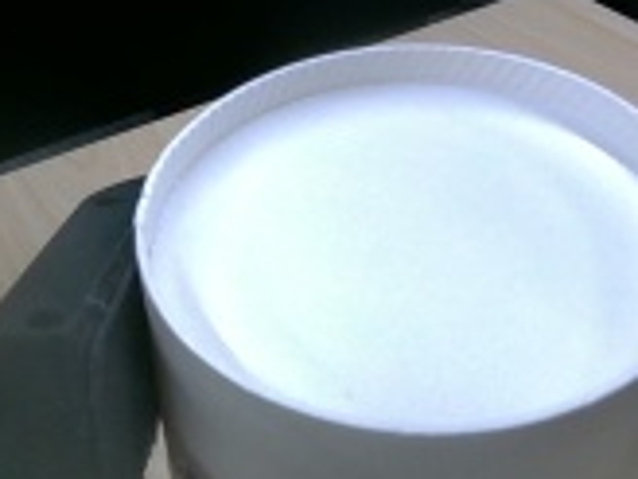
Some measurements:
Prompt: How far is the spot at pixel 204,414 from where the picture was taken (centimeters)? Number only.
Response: 7.6

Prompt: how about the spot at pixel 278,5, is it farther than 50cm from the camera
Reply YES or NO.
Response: YES

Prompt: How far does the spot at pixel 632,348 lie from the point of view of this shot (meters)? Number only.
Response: 0.075

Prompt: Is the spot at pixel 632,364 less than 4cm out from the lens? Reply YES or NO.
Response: NO

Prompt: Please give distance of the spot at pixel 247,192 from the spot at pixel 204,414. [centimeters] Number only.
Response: 2.6

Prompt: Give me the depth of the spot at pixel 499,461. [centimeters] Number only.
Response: 6.7

